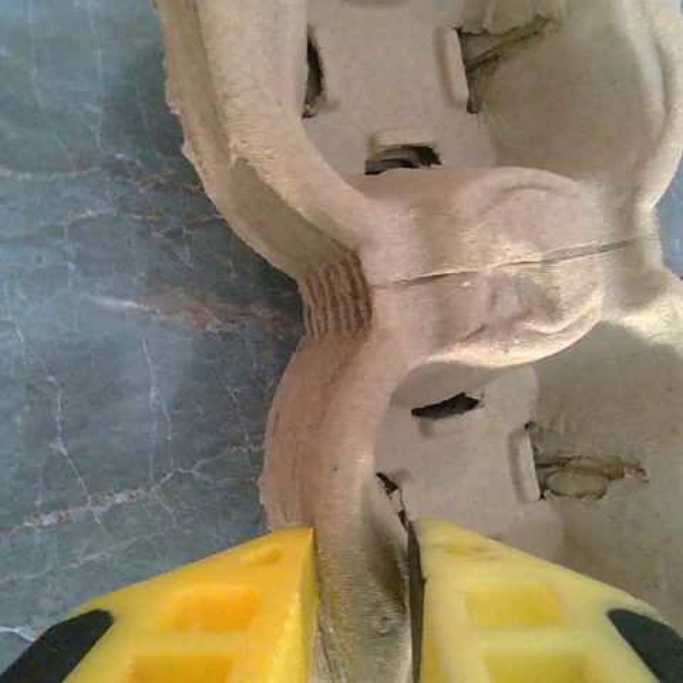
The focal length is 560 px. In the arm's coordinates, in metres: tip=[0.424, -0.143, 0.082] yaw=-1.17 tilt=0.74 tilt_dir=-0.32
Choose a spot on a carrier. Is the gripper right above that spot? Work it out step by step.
Carrier: pixel (507, 285)
Spot straight below the gripper: (364, 549)
Offset right in the picture ≈ 0.020 m
Offset up in the picture ≈ 0.044 m
Picture right, in the arm's axes = (cos(yaw), sin(yaw)) = (cos(-1.17), sin(-1.17)) = (0.390, -0.921)
Picture up, in the arm's axes = (-sin(yaw), cos(yaw)) = (0.921, 0.390)
Move = offset right × picture right + offset up × picture up = 0.020 × (0.390, -0.921) + 0.044 × (0.921, 0.390) = (0.048, -0.001) m
Goal = tip + move = (0.424, -0.143) + (0.048, -0.001) = (0.472, -0.144) m
Length of the move = √(0.048² + (-0.001)²) = 0.048 m
Lined up (within 0.02 m)? 0.048 ≥ 0.02, so no
